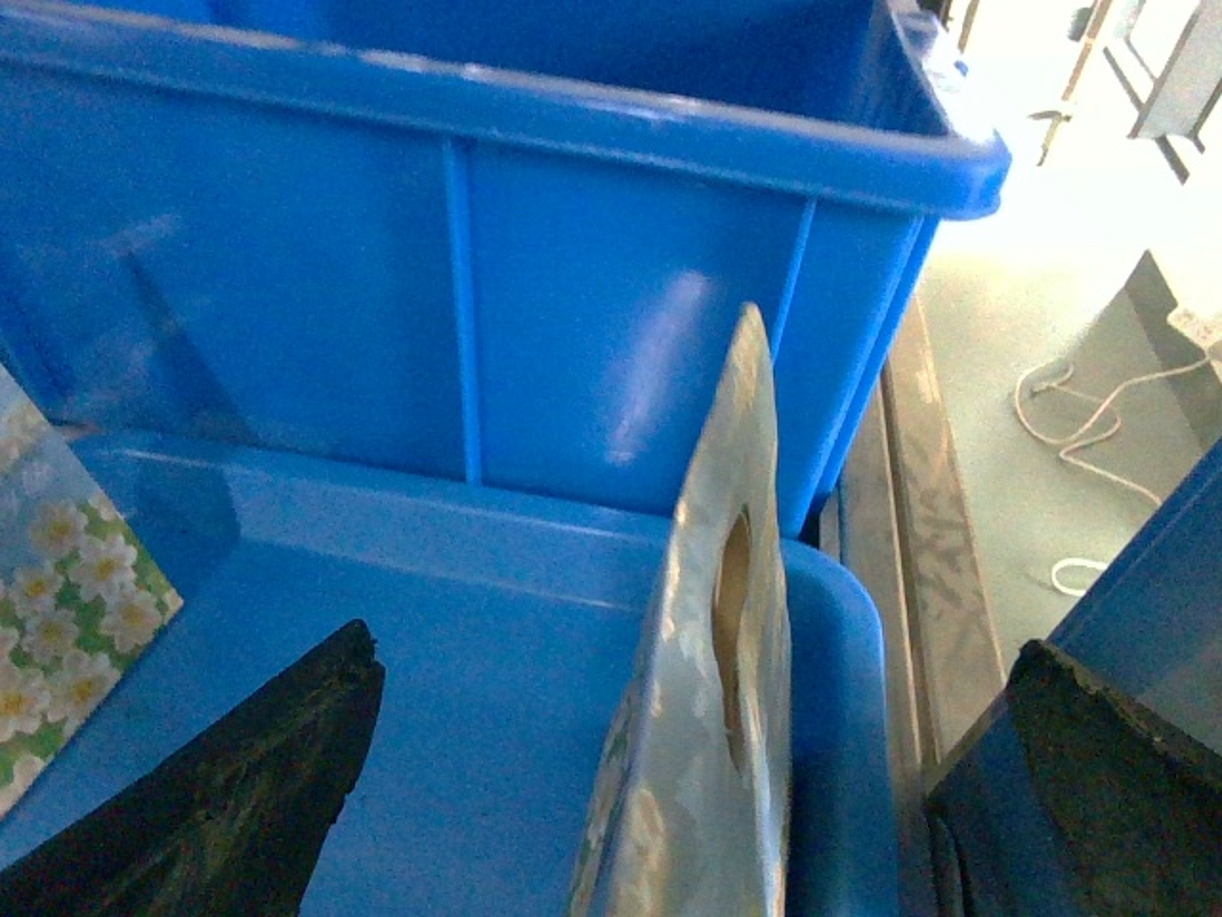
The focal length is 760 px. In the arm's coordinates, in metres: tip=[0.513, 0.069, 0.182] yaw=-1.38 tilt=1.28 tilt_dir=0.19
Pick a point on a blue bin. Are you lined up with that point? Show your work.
Blue bin: pixel (468, 262)
Spot straight below the gripper: (697, 647)
Error right in the image ≈ -0.058 m
Error up in the image ≈ 0.142 m
Image right, in the arm's axes = (cos(yaw), sin(yaw)) = (cos(-1.38), sin(-1.38)) = (0.190, -0.982)
Image up, in the arm's axes = (-sin(yaw), cos(yaw)) = (0.982, 0.190)
Move = error right * image right + error up * image up = -0.058 * (0.190, -0.982) + 0.142 * (0.982, 0.190) = (0.128, 0.084) m
New position = tip + move = (0.513, 0.069) + (0.128, 0.084) = (0.641, 0.153) m
Length of the move = sqrt(0.128^2 + 0.084^2) = 0.153 m
Lined up (within 0.02 m)? 0.153 >= 0.02, so no
